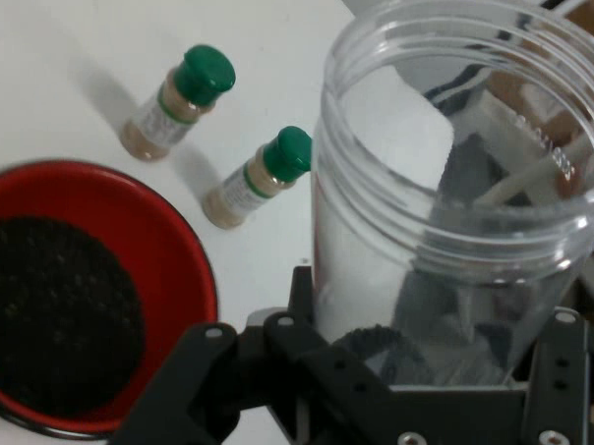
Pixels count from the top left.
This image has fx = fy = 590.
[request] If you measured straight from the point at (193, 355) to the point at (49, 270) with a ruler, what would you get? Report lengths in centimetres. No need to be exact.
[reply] 21cm
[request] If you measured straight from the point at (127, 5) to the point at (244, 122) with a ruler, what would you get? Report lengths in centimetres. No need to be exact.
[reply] 14cm
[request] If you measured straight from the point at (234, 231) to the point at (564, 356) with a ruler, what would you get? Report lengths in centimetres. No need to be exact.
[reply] 37cm
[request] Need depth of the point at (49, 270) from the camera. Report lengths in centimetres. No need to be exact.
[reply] 31cm
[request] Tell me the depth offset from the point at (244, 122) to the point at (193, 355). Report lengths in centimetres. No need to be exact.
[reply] -41cm
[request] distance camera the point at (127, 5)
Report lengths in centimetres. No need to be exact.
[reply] 51cm
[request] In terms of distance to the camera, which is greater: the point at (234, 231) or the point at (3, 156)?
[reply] the point at (234, 231)
